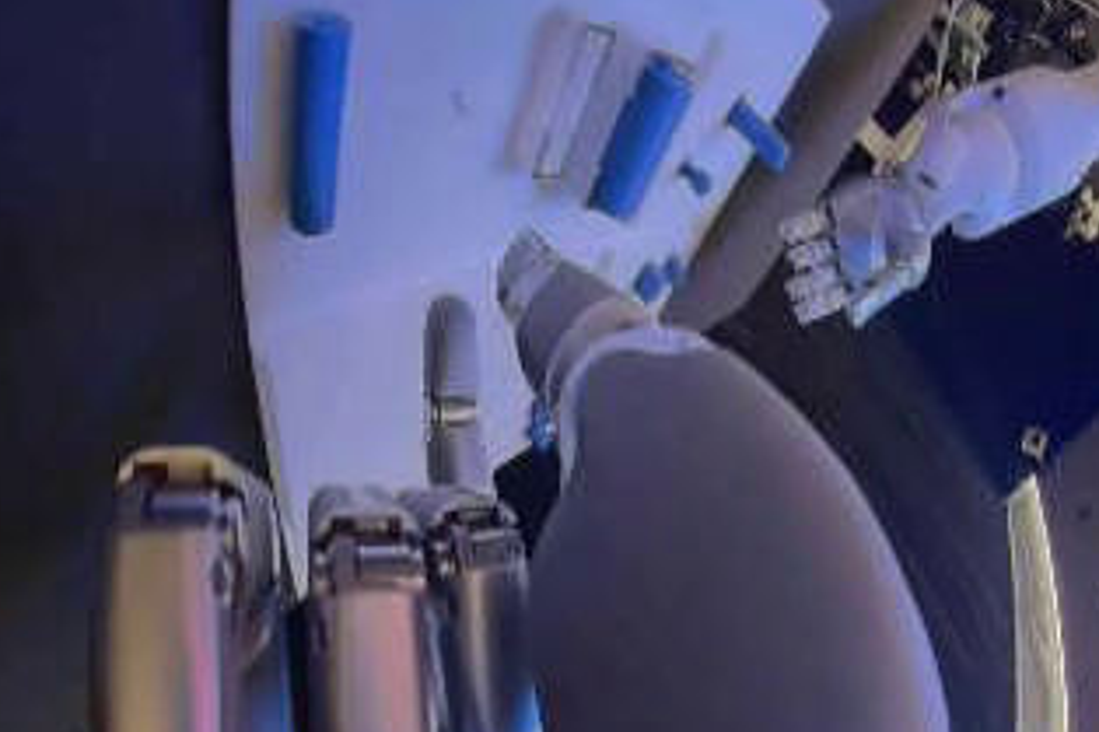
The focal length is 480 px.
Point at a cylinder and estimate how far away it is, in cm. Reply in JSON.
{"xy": [320, 124], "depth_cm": 10.3}
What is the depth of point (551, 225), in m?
0.241
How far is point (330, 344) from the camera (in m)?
0.183
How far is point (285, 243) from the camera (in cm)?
13.6
